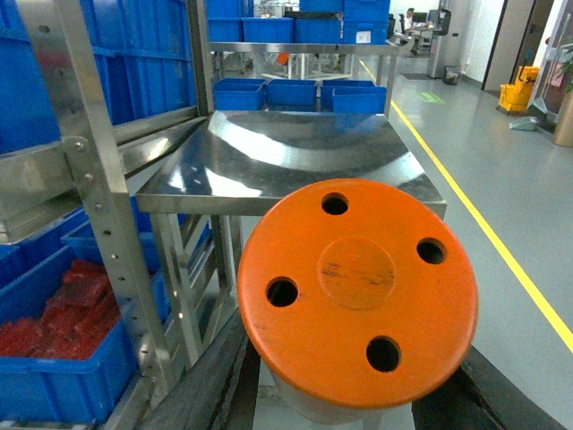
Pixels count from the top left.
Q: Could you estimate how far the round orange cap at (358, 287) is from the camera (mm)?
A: The round orange cap at (358, 287) sits about 65 mm away.
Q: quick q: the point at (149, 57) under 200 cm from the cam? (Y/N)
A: Y.
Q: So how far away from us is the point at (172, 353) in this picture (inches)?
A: It's about 35.1 in away.
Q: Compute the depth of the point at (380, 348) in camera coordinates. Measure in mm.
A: Its depth is about 64 mm.
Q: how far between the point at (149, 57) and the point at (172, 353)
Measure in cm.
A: It's about 72.1 cm.
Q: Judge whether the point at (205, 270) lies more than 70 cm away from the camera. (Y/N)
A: Y.
